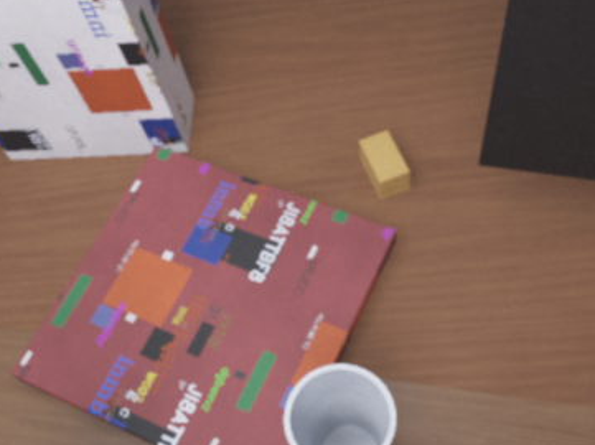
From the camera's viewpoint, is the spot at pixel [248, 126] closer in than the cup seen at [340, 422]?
No
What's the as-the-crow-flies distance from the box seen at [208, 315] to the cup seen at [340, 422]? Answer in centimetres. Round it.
~13 cm
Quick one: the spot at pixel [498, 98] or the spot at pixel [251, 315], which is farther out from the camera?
The spot at pixel [251, 315]
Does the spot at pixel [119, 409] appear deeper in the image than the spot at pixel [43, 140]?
No
